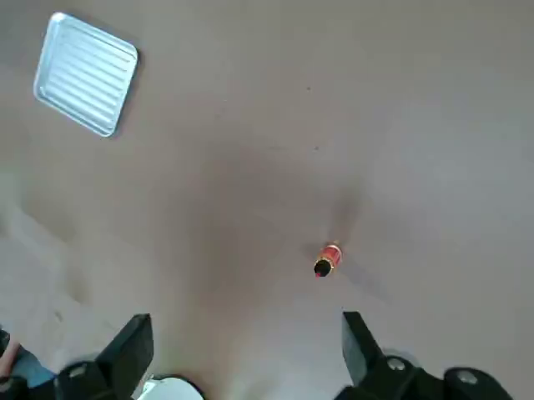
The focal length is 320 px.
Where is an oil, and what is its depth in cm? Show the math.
Location: (327, 258)
Opposite edges: (318, 253), (334, 268)
Size in the image = √((334 - 318)² + (268 - 253)²) = 22 px
Actual size ≈ 3.3 cm
Distance = focal length × actual size / size in the image = 320 × 3.3 / 22 = 48.0 cm
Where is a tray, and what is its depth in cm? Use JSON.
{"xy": [85, 73], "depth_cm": 70.1}
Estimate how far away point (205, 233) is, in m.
0.640
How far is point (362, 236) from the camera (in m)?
0.537
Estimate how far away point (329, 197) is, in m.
0.551
